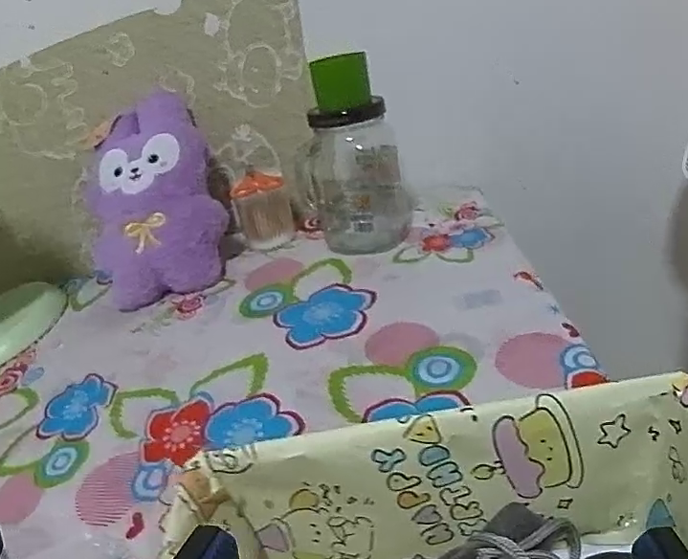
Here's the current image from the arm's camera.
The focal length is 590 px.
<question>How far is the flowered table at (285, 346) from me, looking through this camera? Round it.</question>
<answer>I'd say 18 inches.</answer>
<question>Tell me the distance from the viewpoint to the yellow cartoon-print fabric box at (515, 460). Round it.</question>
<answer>The yellow cartoon-print fabric box at (515, 460) sits about 8 inches away.</answer>
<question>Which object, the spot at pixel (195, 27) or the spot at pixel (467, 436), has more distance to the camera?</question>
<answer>The spot at pixel (195, 27) is farther.</answer>
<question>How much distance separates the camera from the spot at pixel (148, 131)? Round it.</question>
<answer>Estimated at 23 inches.</answer>
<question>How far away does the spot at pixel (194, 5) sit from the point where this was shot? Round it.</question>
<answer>Roughly 23 inches.</answer>
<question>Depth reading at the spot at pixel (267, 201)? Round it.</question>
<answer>Depth: 24 inches.</answer>
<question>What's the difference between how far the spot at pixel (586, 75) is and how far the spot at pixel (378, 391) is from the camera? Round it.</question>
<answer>About 10 inches.</answer>
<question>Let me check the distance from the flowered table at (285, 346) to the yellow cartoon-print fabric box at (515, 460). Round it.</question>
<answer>Around 11 inches.</answer>
